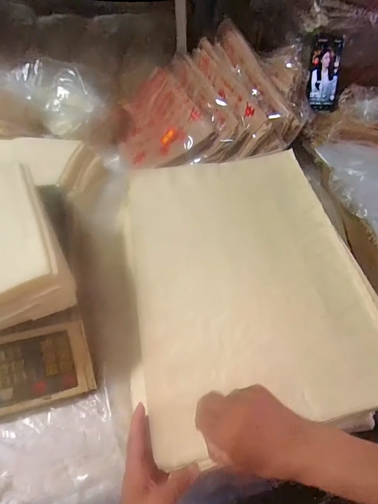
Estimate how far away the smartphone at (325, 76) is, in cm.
78.1
